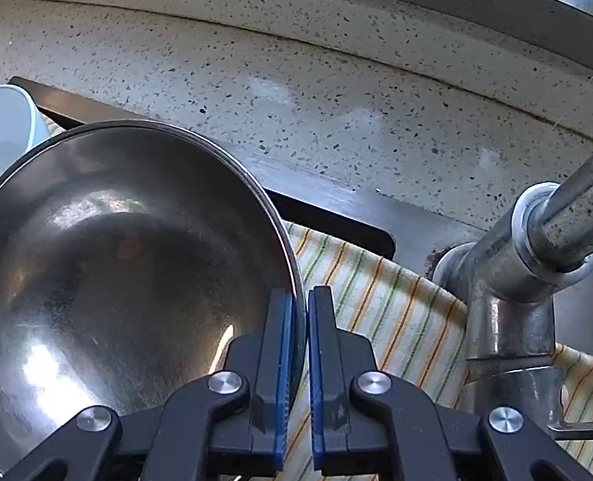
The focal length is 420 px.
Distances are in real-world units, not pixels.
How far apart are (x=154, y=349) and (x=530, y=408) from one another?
0.467ft

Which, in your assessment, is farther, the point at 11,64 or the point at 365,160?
the point at 11,64

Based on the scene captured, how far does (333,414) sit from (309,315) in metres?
0.04

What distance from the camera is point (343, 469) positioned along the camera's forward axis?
0.07 m

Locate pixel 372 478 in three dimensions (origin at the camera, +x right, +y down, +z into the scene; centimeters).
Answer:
(3.2, 10.3, 16.0)

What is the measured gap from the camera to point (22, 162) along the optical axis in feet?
0.47

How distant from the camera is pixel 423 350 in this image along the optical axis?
17.5 cm

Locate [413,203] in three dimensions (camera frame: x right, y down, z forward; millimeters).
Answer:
(66, -20, 234)

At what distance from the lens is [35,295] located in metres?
0.16

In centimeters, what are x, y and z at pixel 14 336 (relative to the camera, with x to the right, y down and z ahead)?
(-11.8, 4.4, 14.7)

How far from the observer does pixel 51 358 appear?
15.1 centimetres

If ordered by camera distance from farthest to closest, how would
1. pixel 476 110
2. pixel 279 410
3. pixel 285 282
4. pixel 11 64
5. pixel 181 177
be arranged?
pixel 11 64 > pixel 476 110 > pixel 181 177 > pixel 285 282 > pixel 279 410

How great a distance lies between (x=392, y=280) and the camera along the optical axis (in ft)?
0.62

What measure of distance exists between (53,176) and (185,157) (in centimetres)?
6.1

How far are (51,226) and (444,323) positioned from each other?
177 millimetres

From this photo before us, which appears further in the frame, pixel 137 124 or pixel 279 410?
pixel 137 124

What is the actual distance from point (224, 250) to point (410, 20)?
0.17 m

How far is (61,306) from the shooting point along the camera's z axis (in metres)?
0.16

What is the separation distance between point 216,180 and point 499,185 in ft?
0.57

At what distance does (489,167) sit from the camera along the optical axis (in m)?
0.23

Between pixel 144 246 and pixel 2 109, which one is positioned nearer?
pixel 144 246

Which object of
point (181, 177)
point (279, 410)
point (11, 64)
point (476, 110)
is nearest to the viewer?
point (279, 410)

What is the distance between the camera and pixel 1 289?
0.486 ft
